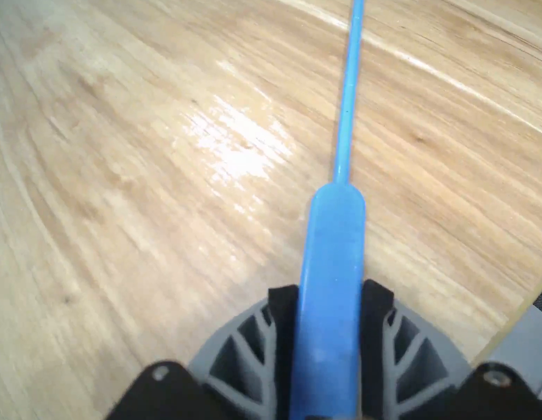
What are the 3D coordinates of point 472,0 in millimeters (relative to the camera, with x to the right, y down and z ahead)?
(139, -152, 208)

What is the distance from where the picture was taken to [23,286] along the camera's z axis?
0.136 metres

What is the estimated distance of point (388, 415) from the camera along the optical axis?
63mm

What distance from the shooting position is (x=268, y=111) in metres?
0.168

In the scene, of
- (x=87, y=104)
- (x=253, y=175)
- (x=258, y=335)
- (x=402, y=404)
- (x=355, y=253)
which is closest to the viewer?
(x=402, y=404)

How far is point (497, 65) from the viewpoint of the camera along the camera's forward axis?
0.169 meters

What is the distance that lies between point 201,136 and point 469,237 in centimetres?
12.7

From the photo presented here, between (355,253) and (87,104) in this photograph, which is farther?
(87,104)

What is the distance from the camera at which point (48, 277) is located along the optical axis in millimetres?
137

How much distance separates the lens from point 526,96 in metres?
0.154

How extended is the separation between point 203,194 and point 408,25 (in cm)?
16.5

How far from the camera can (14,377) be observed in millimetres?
117

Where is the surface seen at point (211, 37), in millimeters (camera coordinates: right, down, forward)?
(-38, -106, 208)

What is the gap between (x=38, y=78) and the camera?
0.699ft

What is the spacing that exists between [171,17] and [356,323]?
227mm

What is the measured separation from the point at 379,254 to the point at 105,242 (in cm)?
10.9

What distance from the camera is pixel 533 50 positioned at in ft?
0.573

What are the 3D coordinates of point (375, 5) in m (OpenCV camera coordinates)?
(0.067, -0.138, 0.212)

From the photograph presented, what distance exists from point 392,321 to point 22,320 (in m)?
0.139

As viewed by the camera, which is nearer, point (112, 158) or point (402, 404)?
point (402, 404)

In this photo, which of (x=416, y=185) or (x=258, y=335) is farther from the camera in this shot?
(x=416, y=185)

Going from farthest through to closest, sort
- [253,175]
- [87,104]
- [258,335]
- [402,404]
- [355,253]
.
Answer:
1. [87,104]
2. [253,175]
3. [355,253]
4. [258,335]
5. [402,404]

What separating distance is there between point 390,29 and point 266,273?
0.169 m
